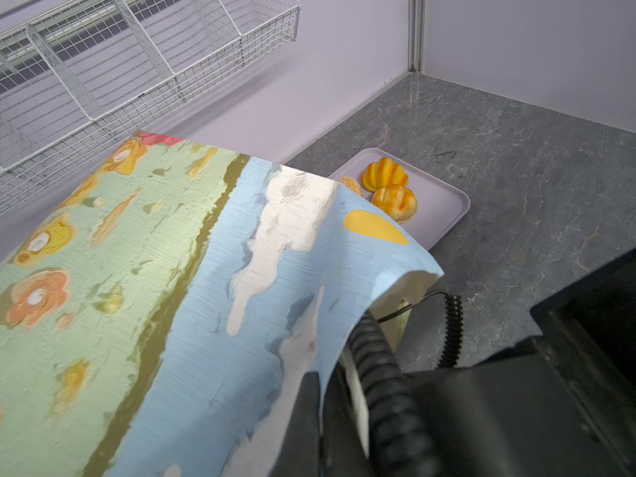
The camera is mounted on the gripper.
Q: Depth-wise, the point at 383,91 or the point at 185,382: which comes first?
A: The point at 185,382.
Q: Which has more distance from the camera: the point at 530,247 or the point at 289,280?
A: The point at 530,247.
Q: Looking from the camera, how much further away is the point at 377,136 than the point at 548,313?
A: 55.2 centimeters.
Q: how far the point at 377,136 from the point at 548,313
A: 61.5 centimeters.
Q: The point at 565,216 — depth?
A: 43.5 centimeters.
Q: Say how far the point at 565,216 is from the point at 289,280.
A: 50.9 centimeters.
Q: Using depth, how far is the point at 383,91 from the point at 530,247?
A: 55.3 centimeters.
